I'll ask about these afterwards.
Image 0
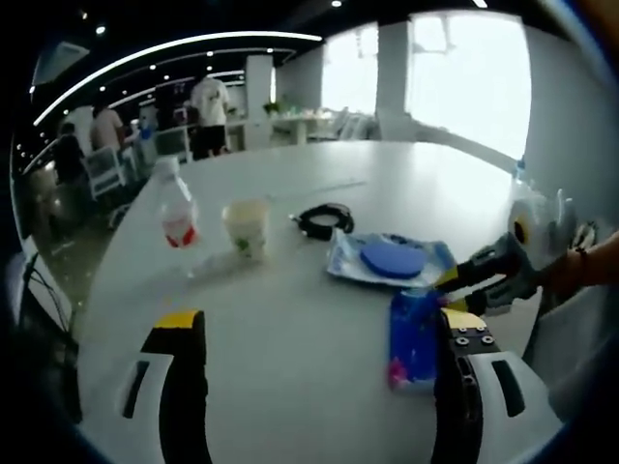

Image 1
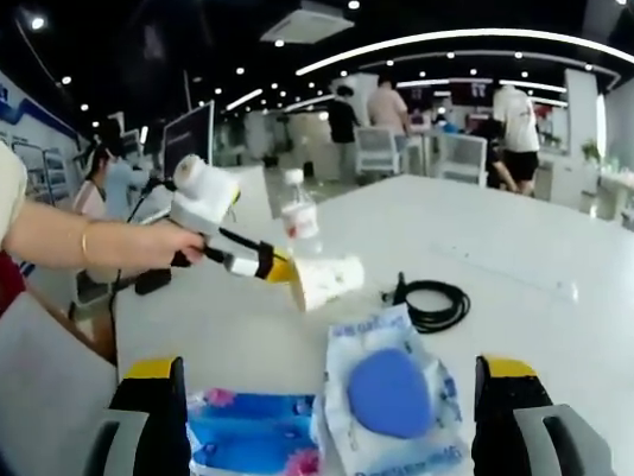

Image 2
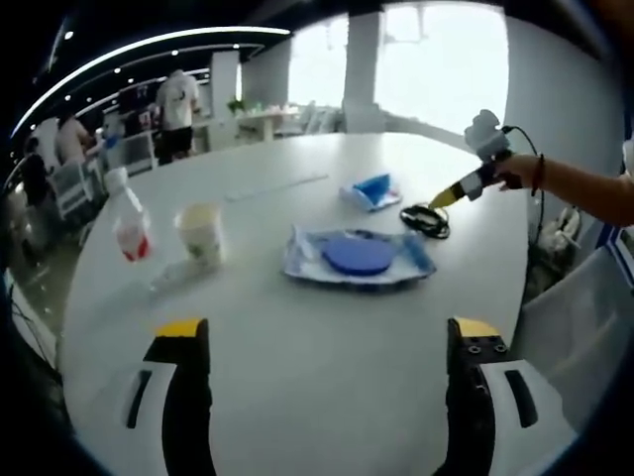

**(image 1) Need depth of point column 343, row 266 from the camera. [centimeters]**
roughly 30.7 centimeters

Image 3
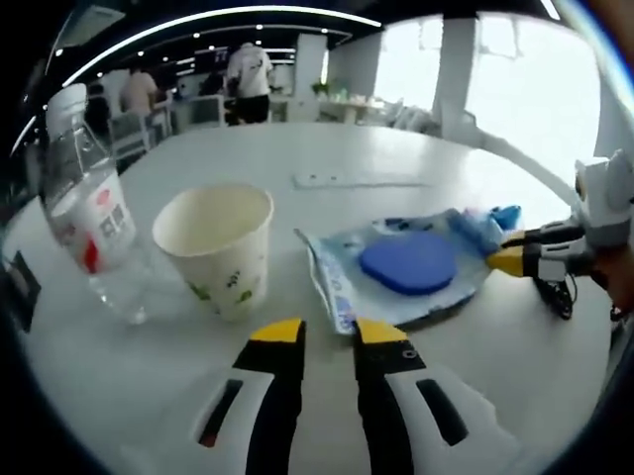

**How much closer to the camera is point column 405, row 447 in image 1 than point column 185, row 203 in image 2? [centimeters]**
27.8 centimeters

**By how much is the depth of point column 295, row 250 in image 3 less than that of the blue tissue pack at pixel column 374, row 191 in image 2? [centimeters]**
27.5 centimeters

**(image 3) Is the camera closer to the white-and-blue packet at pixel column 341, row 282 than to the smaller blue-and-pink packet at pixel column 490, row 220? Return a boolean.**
true

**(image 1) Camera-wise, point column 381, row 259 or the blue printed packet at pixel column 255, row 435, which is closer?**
the blue printed packet at pixel column 255, row 435

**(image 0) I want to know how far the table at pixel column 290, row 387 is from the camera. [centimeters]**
roughly 15.2 centimeters

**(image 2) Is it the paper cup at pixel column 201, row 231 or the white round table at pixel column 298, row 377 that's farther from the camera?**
the paper cup

